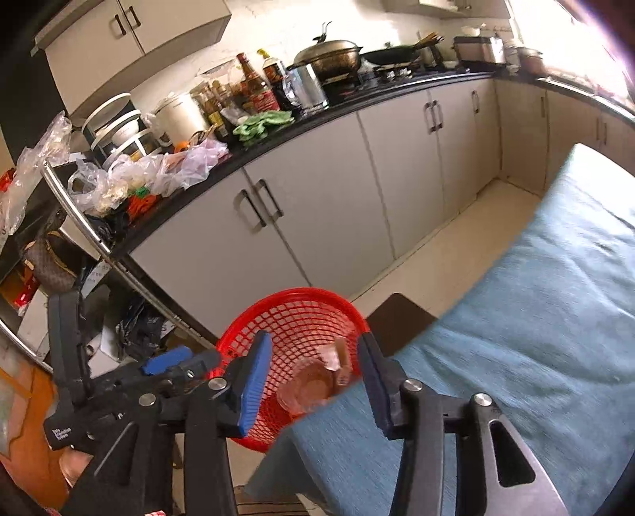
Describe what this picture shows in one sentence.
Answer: A wide-angle view of a kitchen with pale cabinets, a dark countertop crowded with pots and bottles, a red basket, a blue cloth-covered surface and black gripper parts in the foreground.
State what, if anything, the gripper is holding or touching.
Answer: The gripper doesn't appear to be holding anything, though its jaws are in front of the red basket.
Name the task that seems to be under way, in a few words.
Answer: Possibly handling items in a basket
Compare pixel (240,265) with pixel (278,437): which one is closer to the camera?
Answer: pixel (278,437)
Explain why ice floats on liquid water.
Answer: Ice floats because it is less dense than liquid water.
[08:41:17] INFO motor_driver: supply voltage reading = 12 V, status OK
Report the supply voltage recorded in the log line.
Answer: The recorded supply voltage is 12 V.
